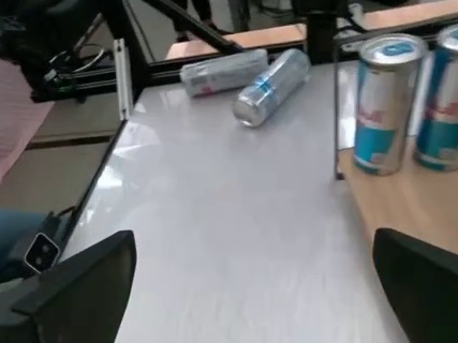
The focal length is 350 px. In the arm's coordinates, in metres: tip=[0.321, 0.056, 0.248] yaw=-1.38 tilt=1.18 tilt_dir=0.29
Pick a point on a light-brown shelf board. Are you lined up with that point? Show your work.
Light-brown shelf board: pixel (416, 202)
Going straight down, the gripper lands: below the picture
Error right in the picture ≈ 0.142 m
Error up in the picture ≈ 0.179 m
Picture right, in the arm's axes = (cos(yaw), sin(yaw)) = (cos(-1.38), sin(-1.38)) = (0.190, -0.982)
Picture up, in the arm's axes = (-sin(yaw), cos(yaw)) = (0.982, 0.190)
Move = error right · picture right + error up · picture up = 0.142 · (0.190, -0.982) + 0.179 · (0.982, 0.190) = (0.203, -0.105) m
Goal = tip + move = (0.321, 0.056) + (0.203, -0.105) = (0.524, -0.049) m
Distance to move = √(0.203² + (-0.105)²) = 0.229 m
Lined up (within 0.02 m)? 0.229 ≥ 0.02, so no
